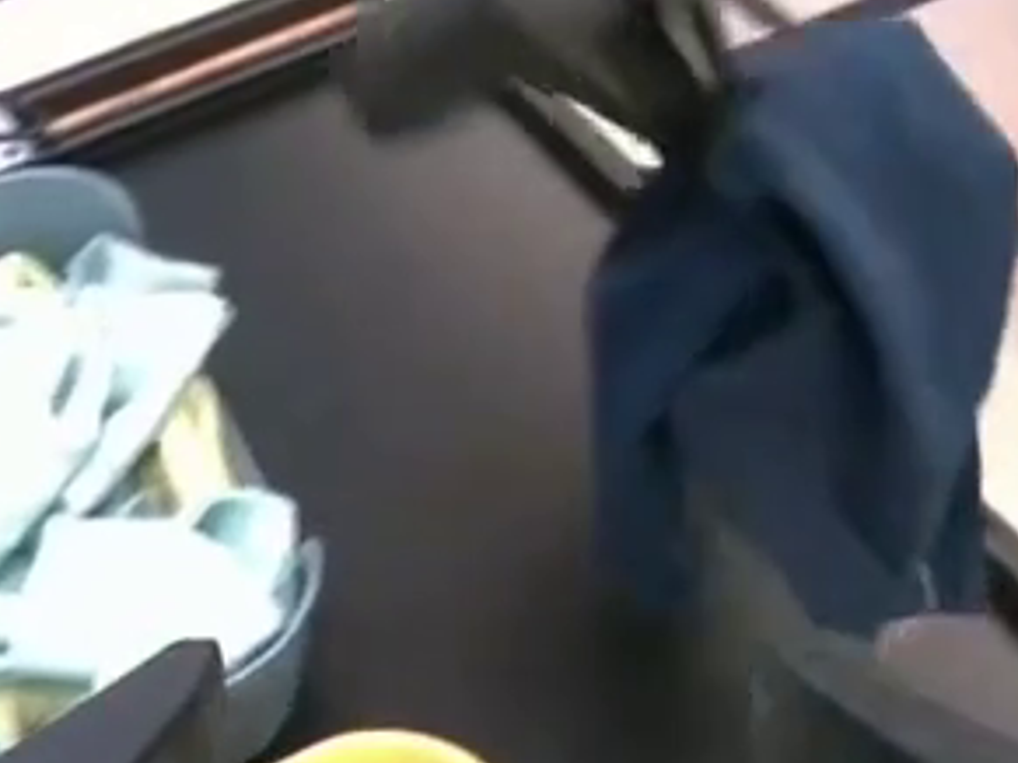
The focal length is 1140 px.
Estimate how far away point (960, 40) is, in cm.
204.8
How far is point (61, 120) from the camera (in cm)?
72.2
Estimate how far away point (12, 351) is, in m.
0.467
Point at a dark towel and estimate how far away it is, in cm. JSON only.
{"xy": [806, 267], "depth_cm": 34.5}
